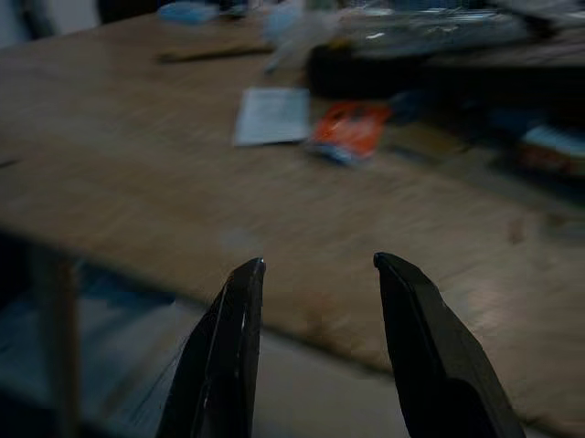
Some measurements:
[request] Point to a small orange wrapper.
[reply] x=352, y=129
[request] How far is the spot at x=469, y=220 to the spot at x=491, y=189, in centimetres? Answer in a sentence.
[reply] It comes to 4.4 cm.
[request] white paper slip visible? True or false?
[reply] True
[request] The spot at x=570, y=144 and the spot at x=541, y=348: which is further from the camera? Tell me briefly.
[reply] Farther: the spot at x=570, y=144
